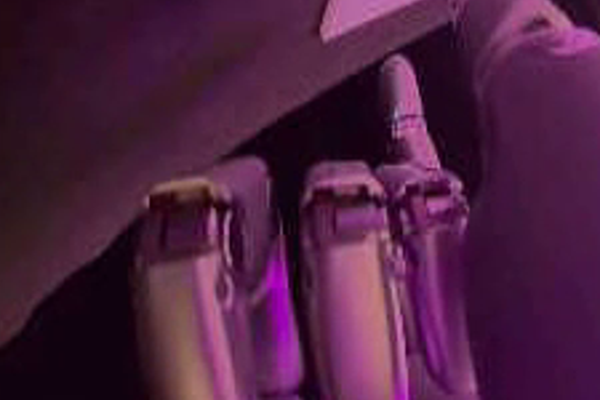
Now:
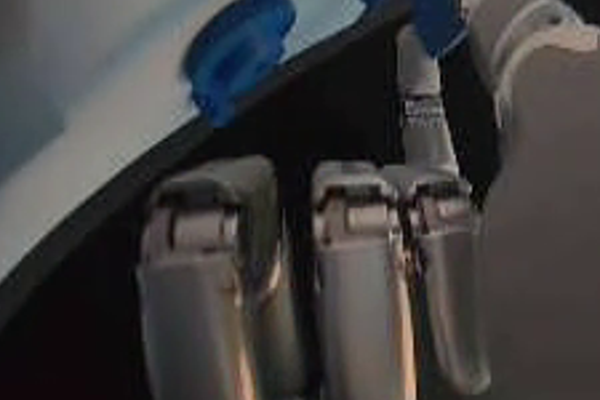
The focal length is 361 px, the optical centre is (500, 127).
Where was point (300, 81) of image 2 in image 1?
out of view
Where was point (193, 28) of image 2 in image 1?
out of view
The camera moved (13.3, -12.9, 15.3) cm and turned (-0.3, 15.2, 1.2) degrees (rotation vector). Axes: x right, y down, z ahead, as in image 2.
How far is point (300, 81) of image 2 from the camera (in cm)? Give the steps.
Same point in image 1: out of view, so can't triangulate
Depth by eye ≈ 37.0 cm
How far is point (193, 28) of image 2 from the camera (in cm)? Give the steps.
Same point in image 1: out of view, so can't triangulate
Depth by eye ≈ 11.8 cm
